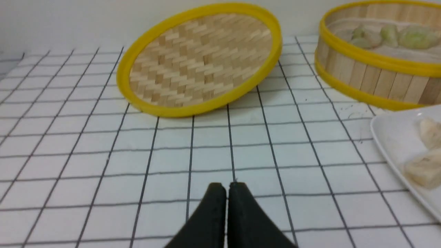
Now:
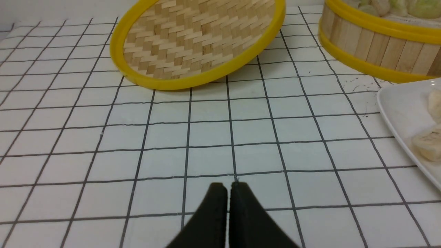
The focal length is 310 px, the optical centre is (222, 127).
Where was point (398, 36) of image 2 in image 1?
[389, 67]
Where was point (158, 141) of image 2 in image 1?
[162, 165]
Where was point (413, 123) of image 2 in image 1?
[406, 149]
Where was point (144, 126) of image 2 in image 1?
[148, 151]
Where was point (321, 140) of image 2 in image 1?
[318, 164]
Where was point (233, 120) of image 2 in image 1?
[233, 146]
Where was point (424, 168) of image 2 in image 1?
[416, 192]
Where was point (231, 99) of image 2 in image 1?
[231, 125]
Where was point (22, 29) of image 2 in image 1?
[32, 58]
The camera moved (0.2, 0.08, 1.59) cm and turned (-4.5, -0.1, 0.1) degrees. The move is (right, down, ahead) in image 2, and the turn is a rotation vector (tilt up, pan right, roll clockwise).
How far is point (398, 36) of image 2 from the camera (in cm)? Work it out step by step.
Same point in image 1: (389, 67)
Lens distortion: small
Corrected for the turn = (389, 67) rotated by (4.5, 0.1, -0.1) degrees = (393, 41)
Disparity in x = 393 − 398 = -5 px, too small to triangulate
Depth ≈ 34.6 cm
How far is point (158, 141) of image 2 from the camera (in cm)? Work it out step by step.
Same point in image 1: (162, 165)
Lens distortion: small
Corrected for the turn = (162, 165) rotated by (4.5, 0.1, -0.1) degrees = (163, 141)
Disparity in x = 163 − 158 = 5 px, too small to triangulate
Depth ≈ 31.3 cm
